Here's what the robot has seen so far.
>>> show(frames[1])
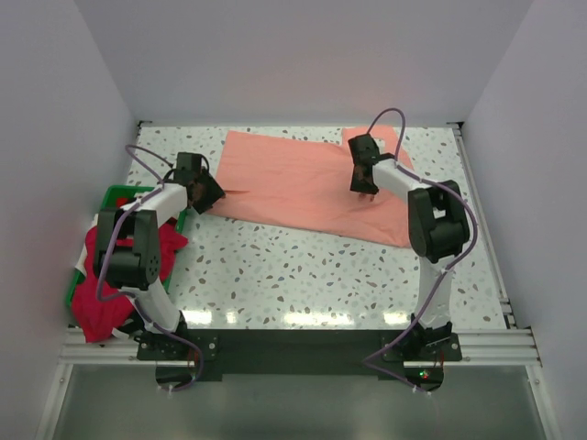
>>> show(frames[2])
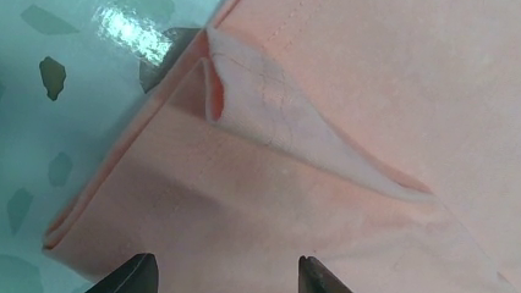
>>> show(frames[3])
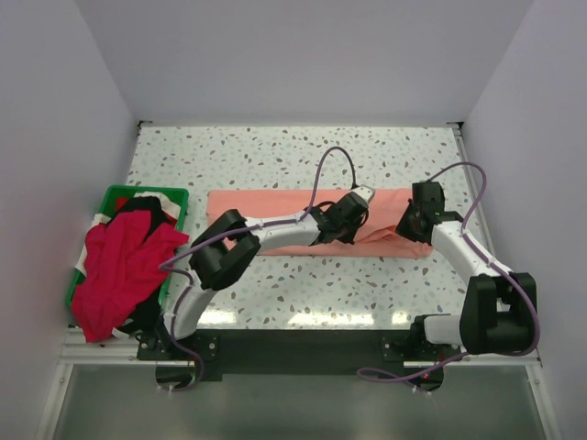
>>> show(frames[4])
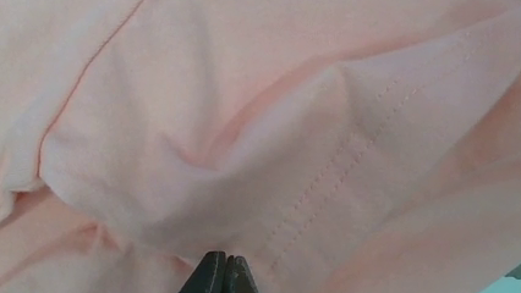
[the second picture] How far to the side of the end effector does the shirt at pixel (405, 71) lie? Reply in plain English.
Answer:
Best guess: 7.1 centimeters right.
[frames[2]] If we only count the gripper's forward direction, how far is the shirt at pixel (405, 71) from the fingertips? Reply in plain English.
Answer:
Roughly 8.2 centimeters.
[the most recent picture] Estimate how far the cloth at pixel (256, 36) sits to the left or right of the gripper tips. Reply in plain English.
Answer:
Looks like 1.0 centimeters right.
